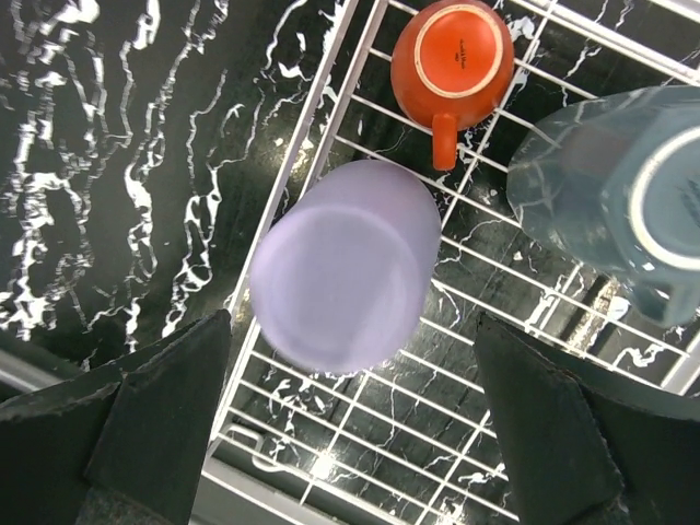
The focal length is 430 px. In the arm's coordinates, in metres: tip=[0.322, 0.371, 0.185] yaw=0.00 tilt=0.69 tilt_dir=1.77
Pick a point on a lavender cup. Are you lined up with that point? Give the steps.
Lavender cup: at (343, 268)
Spot straight below the gripper: (349, 322)
Gap right in the image ≈ 0.000 m
Gap up in the image ≈ 0.021 m
Image right, in the arm's axes = (cos(yaw), sin(yaw)) = (cos(0.00), sin(0.00)) = (1.000, 0.000)
Image up, in the arm's axes = (-sin(yaw), cos(yaw)) = (0.000, 1.000)
Move = gap right × image right + gap up × image up = 0.000 × (1.000, 0.000) + 0.021 × (0.000, 1.000) = (0.000, 0.021) m
Target = tip + move = (0.322, 0.371) + (0.000, 0.021) = (0.322, 0.392) m
Length of the move = √(0.000² + 0.021²) = 0.021 m
Lined up (within 0.02 m)? 0.021 ≥ 0.02, so no
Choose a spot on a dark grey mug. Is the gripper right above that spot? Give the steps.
Dark grey mug: at (625, 185)
Spot straight below the gripper: (349, 322)
Gap right in the image ≈ 0.090 m
Gap up in the image ≈ 0.047 m
Image right, in the arm's axes = (cos(yaw), sin(yaw)) = (cos(0.00), sin(0.00)) = (1.000, 0.000)
Image up, in the arm's axes = (-sin(yaw), cos(yaw)) = (0.000, 1.000)
Move = gap right × image right + gap up × image up = 0.090 × (1.000, 0.000) + 0.047 × (0.000, 1.000) = (0.090, 0.047) m
Target = tip + move = (0.322, 0.371) + (0.090, 0.047) = (0.412, 0.418) m
Length of the move = √(0.090² + 0.047²) = 0.102 m
Lined up (within 0.02 m)? 0.102 ≥ 0.02, so no
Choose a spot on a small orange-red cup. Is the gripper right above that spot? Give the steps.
Small orange-red cup: at (453, 60)
Spot straight below the gripper: (349, 322)
Gap right in the image ≈ 0.036 m
Gap up in the image ≈ 0.100 m
Image right, in the arm's axes = (cos(yaw), sin(yaw)) = (cos(0.00), sin(0.00)) = (1.000, 0.000)
Image up, in the arm's axes = (-sin(yaw), cos(yaw)) = (0.000, 1.000)
Move = gap right × image right + gap up × image up = 0.036 × (1.000, 0.000) + 0.100 × (0.000, 1.000) = (0.036, 0.100) m
Target = tip + move = (0.322, 0.371) + (0.036, 0.100) = (0.358, 0.471) m
Length of the move = √(0.036² + 0.100²) = 0.106 m
Lined up (within 0.02 m)? 0.106 ≥ 0.02, so no
